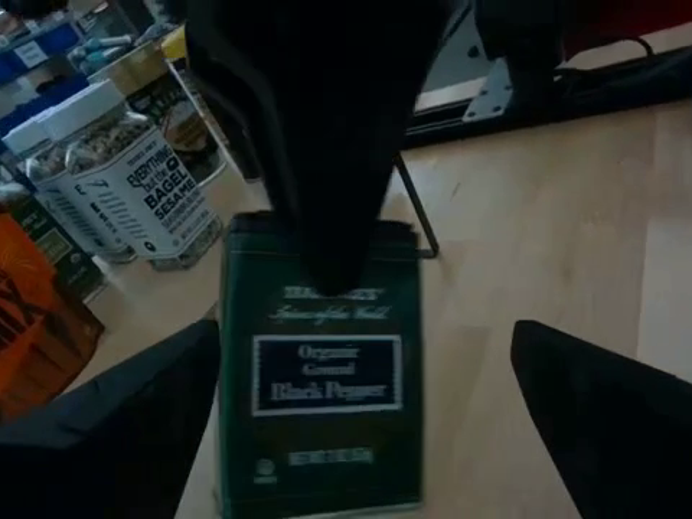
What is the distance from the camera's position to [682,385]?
0.247 feet

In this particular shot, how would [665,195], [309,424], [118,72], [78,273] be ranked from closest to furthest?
[309,424] < [78,273] < [118,72] < [665,195]

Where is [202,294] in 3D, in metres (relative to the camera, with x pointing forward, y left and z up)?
(0.246, 0.077, -0.019)

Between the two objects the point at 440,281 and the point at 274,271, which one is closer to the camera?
the point at 274,271

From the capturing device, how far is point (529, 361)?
0.332ft

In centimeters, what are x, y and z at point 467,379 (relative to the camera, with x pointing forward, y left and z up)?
(31.5, -8.1, -8.1)

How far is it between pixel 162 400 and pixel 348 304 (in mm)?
65

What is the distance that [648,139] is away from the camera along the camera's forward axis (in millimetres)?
436

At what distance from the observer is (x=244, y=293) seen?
0.404 feet

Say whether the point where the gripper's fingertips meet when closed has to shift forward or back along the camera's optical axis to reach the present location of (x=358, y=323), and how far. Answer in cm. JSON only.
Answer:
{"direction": "forward", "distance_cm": 2.2}

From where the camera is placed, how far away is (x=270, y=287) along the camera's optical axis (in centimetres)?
12.5

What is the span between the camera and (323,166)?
11.6cm

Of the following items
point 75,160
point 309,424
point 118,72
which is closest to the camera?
point 309,424

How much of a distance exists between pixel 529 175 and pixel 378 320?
392 millimetres

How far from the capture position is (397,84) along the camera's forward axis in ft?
0.372

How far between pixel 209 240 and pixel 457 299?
0.202 m

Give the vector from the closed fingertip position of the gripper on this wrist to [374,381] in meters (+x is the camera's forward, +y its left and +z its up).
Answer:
(0.022, -0.002, -0.014)

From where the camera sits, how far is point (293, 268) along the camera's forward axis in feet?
0.419

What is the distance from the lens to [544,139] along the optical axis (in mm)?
513

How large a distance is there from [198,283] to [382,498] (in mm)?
168

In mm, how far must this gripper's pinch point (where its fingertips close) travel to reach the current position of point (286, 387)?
29

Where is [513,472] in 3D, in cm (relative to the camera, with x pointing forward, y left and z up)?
(25.7, -9.2, -11.6)

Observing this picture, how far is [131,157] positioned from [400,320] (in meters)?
0.185

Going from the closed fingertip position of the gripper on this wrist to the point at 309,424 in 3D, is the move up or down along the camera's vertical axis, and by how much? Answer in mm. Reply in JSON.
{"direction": "down", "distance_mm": 24}

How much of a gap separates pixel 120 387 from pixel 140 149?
0.211 metres

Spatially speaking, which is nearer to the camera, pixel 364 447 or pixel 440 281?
pixel 364 447

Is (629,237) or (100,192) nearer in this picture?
(100,192)
